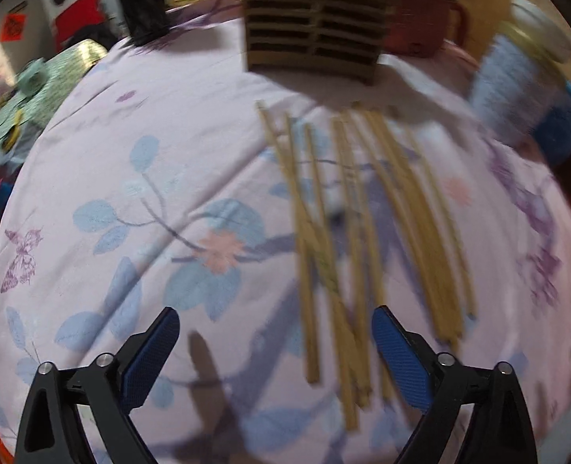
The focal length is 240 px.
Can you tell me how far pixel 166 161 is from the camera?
0.161 metres

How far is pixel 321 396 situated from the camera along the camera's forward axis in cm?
10.9

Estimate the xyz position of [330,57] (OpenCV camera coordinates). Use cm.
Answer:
(4.8, -17.9, 19.9)

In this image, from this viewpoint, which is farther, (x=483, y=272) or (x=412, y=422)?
(x=483, y=272)

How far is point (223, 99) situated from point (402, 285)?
0.210 m

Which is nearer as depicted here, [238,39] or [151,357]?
[151,357]

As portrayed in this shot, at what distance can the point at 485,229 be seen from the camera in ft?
0.530

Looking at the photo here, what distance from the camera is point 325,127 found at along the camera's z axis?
0.610ft

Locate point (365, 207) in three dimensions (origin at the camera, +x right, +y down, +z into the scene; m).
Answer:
(0.054, -0.017, 0.157)

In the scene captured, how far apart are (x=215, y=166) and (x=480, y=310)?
8.82 inches

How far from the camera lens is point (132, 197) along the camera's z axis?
14.7 centimetres

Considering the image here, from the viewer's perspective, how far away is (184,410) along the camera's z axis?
9.8 centimetres

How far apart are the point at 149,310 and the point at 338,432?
129mm

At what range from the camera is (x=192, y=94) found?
0.643 feet

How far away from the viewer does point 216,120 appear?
18.1cm

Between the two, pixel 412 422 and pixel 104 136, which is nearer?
pixel 412 422

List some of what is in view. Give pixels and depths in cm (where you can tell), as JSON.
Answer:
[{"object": "dark bottle", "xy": [145, 12]}, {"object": "pink floral tablecloth", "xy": [137, 210], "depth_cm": 14.3}, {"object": "slatted wooden utensil holder", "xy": [315, 40], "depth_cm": 18.1}]

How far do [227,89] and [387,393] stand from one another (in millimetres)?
271
